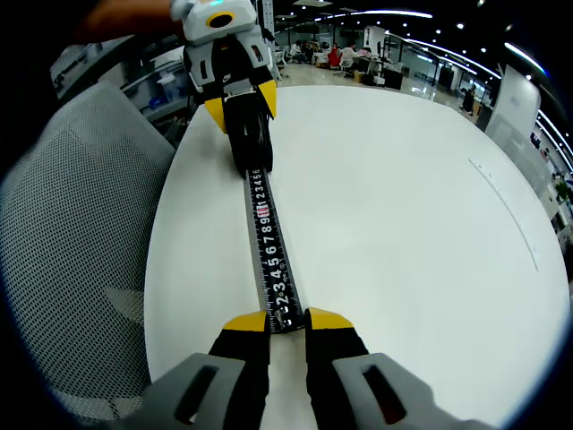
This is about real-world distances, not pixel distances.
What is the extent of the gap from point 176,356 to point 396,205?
0.253 meters

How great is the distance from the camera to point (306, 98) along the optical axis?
15.45 inches

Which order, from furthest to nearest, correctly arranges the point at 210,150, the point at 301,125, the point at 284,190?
the point at 301,125 > the point at 210,150 > the point at 284,190

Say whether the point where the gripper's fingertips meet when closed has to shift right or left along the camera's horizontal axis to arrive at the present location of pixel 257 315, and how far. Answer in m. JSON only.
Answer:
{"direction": "left", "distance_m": 0.022}

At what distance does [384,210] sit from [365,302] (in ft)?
0.324

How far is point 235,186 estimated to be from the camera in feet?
0.672

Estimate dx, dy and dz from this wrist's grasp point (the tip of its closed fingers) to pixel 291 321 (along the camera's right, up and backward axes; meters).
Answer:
(-0.003, 0.000, 0.019)

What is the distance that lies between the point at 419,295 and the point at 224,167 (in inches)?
10.15

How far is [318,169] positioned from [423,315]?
19.0cm

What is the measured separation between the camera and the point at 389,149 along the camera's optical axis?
250 mm

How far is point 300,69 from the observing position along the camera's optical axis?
12.529ft

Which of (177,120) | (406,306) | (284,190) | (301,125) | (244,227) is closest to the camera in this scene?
(406,306)

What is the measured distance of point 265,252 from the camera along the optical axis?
5.57 inches

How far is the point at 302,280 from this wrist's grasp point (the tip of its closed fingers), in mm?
23

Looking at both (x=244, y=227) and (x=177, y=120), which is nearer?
(x=244, y=227)

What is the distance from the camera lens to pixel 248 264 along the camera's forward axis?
14.9cm

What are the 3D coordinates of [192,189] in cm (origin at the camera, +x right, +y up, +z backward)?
(-11.8, 4.0, -20.8)

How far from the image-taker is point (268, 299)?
0.386 feet

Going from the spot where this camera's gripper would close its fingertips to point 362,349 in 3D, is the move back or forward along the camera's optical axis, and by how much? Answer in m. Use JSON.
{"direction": "back", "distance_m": 0.061}

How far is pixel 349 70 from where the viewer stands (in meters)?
3.298

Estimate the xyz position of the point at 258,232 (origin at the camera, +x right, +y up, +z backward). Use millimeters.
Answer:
(-25, -8, -152)

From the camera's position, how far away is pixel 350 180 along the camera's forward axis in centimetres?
20.5

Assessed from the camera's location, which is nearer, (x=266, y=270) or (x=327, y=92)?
(x=266, y=270)

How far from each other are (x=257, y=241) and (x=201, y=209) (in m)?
0.085

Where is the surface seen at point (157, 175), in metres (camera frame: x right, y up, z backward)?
(-0.212, 0.075, -0.243)

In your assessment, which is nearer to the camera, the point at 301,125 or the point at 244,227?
the point at 244,227

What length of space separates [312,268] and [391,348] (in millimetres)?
93
